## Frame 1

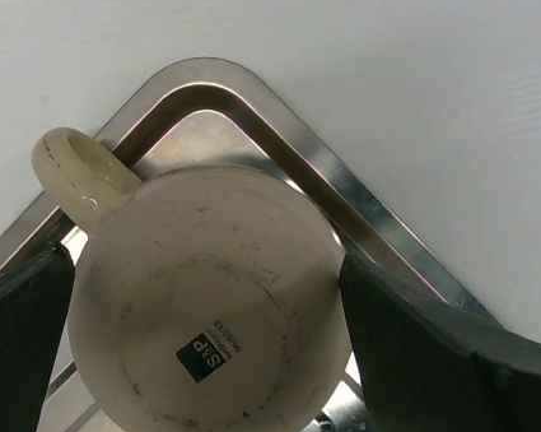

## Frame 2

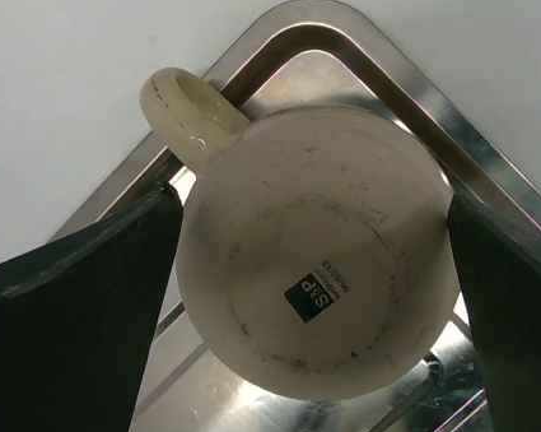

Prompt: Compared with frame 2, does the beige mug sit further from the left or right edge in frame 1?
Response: Right

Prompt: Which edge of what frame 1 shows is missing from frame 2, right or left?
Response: Right

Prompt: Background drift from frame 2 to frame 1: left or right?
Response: Left

